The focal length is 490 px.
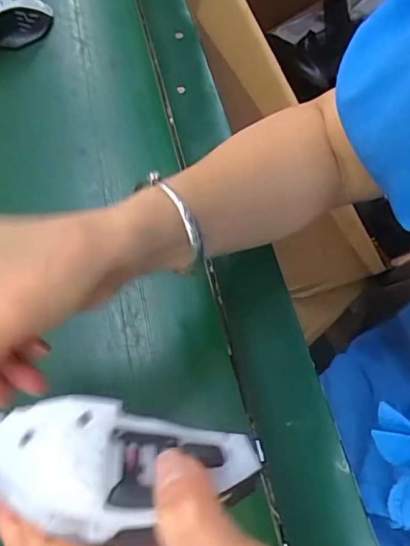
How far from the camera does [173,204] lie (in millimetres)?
264

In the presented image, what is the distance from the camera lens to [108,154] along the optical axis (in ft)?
1.448

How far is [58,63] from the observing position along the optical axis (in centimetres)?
52.2

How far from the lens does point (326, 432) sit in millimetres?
315

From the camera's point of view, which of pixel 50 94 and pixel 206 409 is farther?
pixel 50 94

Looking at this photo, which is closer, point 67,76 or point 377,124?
point 377,124

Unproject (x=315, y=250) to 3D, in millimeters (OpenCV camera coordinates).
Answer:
(120, -24, 530)

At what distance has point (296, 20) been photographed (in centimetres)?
70.1

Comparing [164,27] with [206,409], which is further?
[164,27]

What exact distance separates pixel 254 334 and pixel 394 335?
6.84 inches

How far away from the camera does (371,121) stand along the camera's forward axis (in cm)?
25.3

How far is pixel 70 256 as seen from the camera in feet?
0.711

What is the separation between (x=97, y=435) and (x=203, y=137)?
1.100ft

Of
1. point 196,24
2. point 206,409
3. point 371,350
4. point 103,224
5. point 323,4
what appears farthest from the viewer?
point 323,4

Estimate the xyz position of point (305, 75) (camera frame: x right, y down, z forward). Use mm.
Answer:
(129, -255, 632)

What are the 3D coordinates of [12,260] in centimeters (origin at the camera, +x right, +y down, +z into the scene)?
(-8.5, -0.5, 21.2)

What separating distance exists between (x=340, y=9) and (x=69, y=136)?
1.533ft

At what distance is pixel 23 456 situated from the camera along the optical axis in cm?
16.2

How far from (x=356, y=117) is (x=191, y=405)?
205 mm

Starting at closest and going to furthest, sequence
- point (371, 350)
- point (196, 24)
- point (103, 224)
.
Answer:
point (103, 224) < point (371, 350) < point (196, 24)

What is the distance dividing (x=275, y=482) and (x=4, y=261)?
21.2 centimetres

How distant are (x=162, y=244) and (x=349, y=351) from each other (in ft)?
1.077

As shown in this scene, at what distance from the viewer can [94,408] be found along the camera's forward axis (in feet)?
0.543
